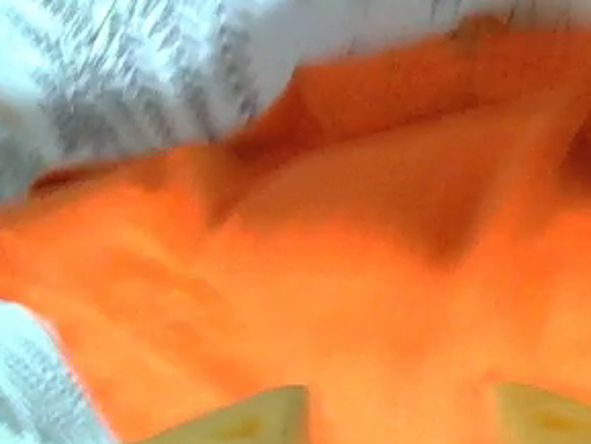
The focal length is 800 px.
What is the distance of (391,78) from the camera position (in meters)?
0.16

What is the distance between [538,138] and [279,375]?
117 mm

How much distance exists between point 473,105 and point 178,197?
0.08 meters

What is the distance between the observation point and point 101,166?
0.857ft

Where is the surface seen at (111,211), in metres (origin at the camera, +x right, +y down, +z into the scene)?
(-0.048, -0.003, 0.221)

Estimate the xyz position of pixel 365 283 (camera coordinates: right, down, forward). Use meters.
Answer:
(0.014, 0.012, 0.162)

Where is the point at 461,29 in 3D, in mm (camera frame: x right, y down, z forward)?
(30, -35, 142)

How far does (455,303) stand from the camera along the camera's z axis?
148 mm

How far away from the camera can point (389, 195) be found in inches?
5.97

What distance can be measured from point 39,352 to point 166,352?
17.5 cm

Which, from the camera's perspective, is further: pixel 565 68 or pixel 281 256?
pixel 281 256

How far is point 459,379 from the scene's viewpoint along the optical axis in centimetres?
16.2

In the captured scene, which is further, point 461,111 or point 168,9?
point 168,9

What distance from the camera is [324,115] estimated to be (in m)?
0.17

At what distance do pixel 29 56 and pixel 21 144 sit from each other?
48 mm

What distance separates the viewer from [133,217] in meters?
0.21

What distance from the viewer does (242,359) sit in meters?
0.23

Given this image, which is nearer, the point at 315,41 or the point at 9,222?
the point at 315,41

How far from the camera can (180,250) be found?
20.8 cm

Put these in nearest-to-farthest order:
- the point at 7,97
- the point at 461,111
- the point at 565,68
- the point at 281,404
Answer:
1. the point at 281,404
2. the point at 565,68
3. the point at 461,111
4. the point at 7,97

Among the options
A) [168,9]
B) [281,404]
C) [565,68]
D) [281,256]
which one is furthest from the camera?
[168,9]

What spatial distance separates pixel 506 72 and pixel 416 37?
22mm

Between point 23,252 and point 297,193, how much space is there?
4.88 inches
